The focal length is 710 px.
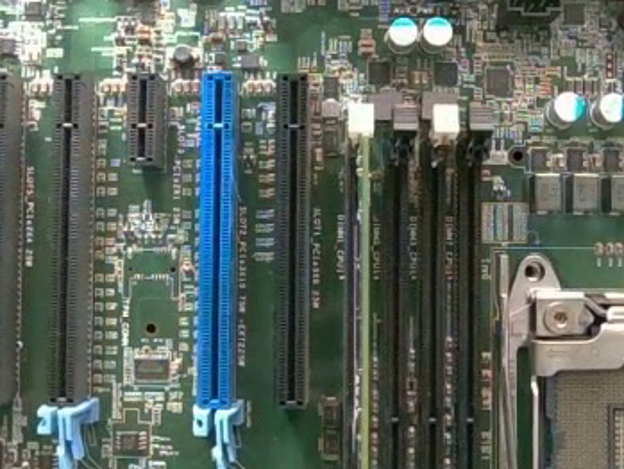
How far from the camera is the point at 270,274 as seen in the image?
0.659 ft

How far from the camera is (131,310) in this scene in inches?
7.93

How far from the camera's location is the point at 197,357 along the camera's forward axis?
0.631 ft

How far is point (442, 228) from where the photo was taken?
198mm

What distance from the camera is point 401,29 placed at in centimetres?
19.3

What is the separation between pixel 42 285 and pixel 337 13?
11.5cm

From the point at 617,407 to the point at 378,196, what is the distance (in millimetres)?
89

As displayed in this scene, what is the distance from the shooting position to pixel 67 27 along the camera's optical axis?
8.05 inches

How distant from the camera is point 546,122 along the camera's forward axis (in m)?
0.200

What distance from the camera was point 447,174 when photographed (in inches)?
7.74

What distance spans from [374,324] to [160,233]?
0.066 metres

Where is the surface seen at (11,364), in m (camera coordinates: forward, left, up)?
(0.197, 0.083, -0.036)

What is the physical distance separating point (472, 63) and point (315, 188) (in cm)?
5.8

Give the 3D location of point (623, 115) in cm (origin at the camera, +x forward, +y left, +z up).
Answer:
(19.2, -8.6, 3.3)

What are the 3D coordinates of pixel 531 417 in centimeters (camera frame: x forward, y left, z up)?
(19.4, -6.1, -5.1)

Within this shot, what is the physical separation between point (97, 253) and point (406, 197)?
89 mm

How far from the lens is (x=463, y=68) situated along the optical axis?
201mm

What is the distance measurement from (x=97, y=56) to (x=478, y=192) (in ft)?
0.380
